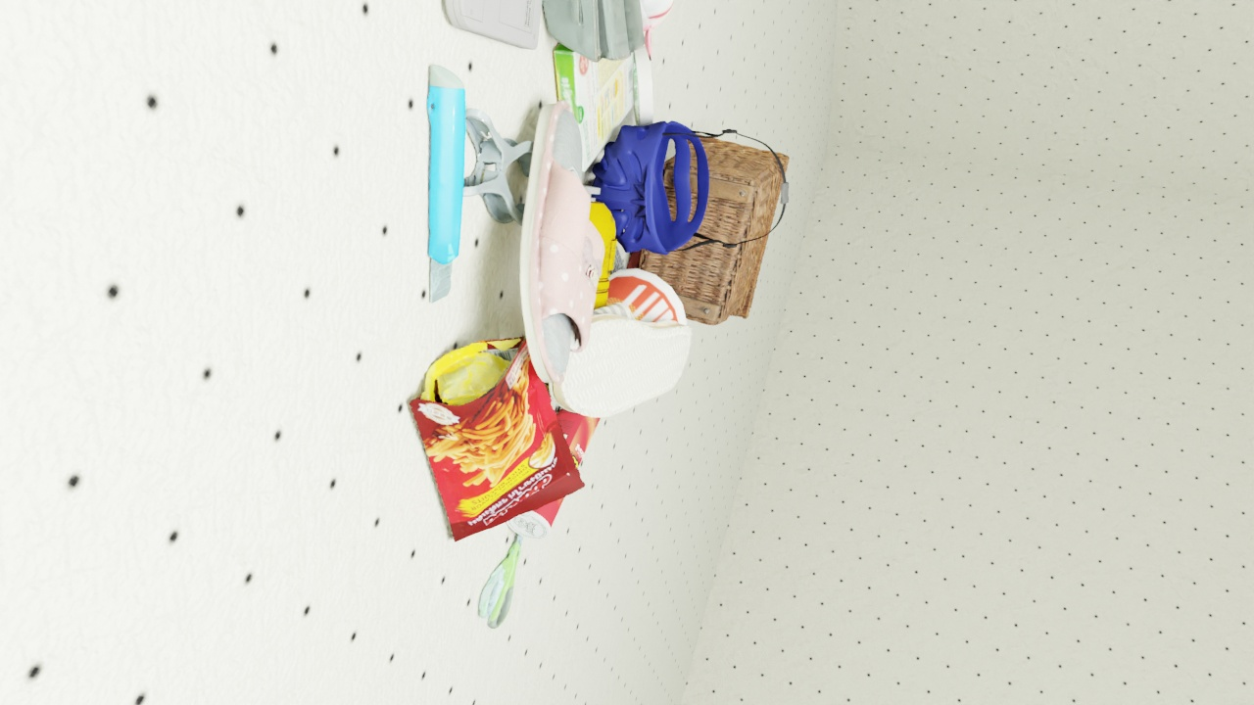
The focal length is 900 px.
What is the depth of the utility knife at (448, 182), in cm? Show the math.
Edge pixels: (445, 68), (445, 296)
Actual span across the view ≈ 17.7 cm
Apparent span = 296 - 68 = 228 px
Depth = focal length · actual span / apparent span = 900 · 17.7 / 228 = 69.9 cm
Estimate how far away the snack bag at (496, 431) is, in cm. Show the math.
Edge pixels: (520, 344), (578, 489)
Actual span across the view ≈ 14.2 cm
Apparent span = √((578 - 520)² + (489 - 344)²) = 156 px
Depth = focal length · actual span / apparent span = 900 · 14.2 / 156 = 81.9 cm
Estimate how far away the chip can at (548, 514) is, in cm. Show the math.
Edge pixels: (578, 413), (521, 538)
Actual span across the view ≈ 16.0 cm
Apparent span = √((578 - 521)² + (538 - 413)²) = 137 px
Depth = focal length · actual span / apparent span = 900 · 16.0 / 137 = 105.1 cm
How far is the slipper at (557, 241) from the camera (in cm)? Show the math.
Edge pixels: (567, 107), (551, 383)
Actual span across the view ≈ 24.6 cm
Apparent span = √((567 - 551)² + (383 - 107)²) = 276 px
Depth = focal length · actual span / apparent span = 900 · 24.6 / 276 = 80.2 cm
